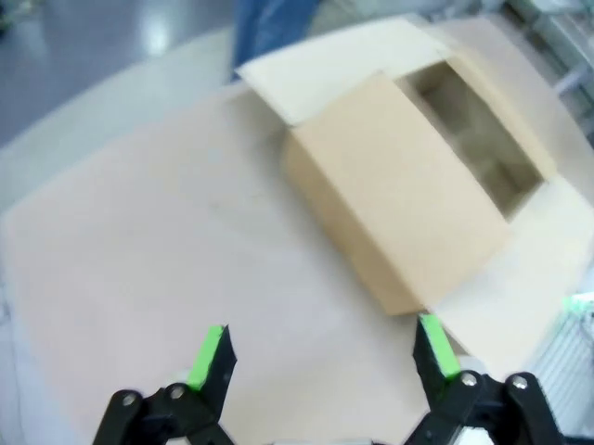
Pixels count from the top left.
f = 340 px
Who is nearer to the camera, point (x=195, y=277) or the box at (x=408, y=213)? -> the box at (x=408, y=213)
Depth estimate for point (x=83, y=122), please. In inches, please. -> 54.9 inches
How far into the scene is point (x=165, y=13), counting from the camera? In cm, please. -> 167.6 centimeters
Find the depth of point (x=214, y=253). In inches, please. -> 16.4 inches
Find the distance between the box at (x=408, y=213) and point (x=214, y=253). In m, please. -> 0.238 meters
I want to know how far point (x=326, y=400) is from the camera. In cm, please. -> 37.8 centimeters
